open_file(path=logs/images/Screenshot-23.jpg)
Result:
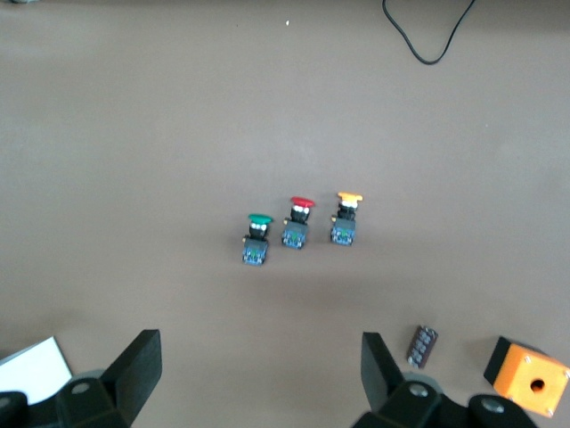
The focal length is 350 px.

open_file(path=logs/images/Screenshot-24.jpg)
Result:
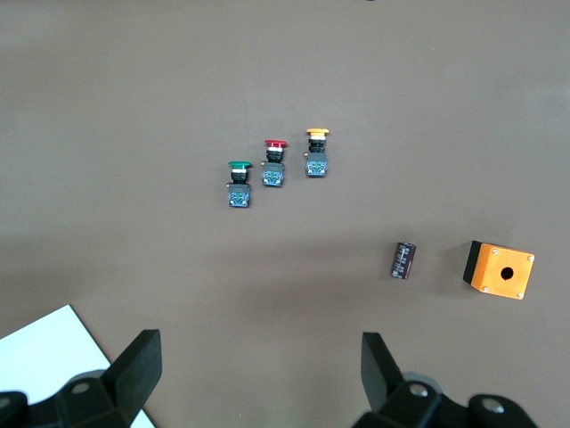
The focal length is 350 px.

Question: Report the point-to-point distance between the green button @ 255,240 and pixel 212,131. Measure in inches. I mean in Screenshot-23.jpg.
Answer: 7.6 inches

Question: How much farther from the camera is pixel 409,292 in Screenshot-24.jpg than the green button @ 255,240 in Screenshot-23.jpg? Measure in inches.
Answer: 3.7 inches

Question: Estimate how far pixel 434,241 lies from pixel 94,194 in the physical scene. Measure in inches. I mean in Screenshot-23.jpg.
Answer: 22.5 inches

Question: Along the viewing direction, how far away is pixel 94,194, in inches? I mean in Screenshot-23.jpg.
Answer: 22.9 inches

